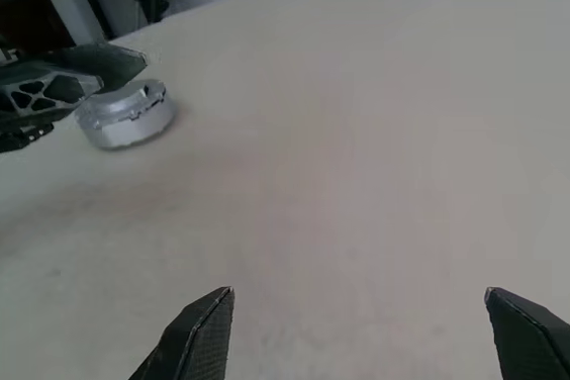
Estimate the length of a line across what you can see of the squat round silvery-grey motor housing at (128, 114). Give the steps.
Physical span ≈ 8.7 cm
Opposite edges: (83, 130), (170, 100)
Span in pixels = √((170 - 83)² + (130 - 100)²) = 92 px
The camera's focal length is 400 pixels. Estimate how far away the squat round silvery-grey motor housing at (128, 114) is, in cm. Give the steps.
Distance = focal length · physical span / span in pixels = 400 · 8.7 / 92 = 37.8 cm
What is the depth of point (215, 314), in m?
0.091
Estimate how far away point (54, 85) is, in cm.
20.6
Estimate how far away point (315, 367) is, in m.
0.189
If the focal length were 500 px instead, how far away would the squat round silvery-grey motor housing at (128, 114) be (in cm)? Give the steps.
Distance = focal length · physical span / span in pixels = 500 · 8.7 / 92 = 47.3 cm
